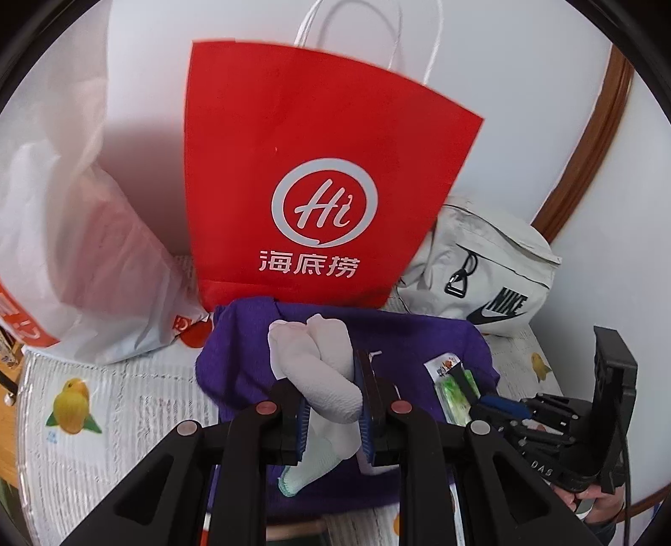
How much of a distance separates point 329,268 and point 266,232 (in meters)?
0.074

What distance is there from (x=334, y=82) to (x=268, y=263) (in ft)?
0.543

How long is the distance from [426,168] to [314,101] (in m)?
0.104

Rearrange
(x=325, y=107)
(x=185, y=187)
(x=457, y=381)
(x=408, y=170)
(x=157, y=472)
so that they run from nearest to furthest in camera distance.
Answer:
(x=157, y=472), (x=325, y=107), (x=185, y=187), (x=408, y=170), (x=457, y=381)

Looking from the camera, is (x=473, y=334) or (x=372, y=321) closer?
(x=372, y=321)

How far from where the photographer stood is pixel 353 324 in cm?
30.0

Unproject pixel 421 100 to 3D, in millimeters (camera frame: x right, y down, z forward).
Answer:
(61, -125, 150)

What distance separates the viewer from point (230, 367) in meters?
0.214

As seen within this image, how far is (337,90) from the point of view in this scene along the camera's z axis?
0.456 feet

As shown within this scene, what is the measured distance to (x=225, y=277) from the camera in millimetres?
245

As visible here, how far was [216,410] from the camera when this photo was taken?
0.206 meters

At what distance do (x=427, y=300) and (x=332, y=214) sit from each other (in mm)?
204

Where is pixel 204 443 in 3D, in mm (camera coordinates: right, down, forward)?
(-39, 50, 58)

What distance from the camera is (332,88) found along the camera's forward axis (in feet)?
0.450

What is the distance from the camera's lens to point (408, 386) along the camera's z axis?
0.922ft

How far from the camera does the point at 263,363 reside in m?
0.248

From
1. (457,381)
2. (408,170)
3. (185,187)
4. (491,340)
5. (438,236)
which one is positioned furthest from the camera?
(491,340)

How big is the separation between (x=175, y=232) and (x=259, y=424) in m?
0.315

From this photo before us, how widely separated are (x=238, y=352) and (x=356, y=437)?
0.165 metres

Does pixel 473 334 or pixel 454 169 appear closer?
pixel 454 169

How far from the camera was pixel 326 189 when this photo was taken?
0.629 feet

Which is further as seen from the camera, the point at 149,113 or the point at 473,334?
the point at 473,334

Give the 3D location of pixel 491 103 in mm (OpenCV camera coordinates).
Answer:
(236, -263, 281)
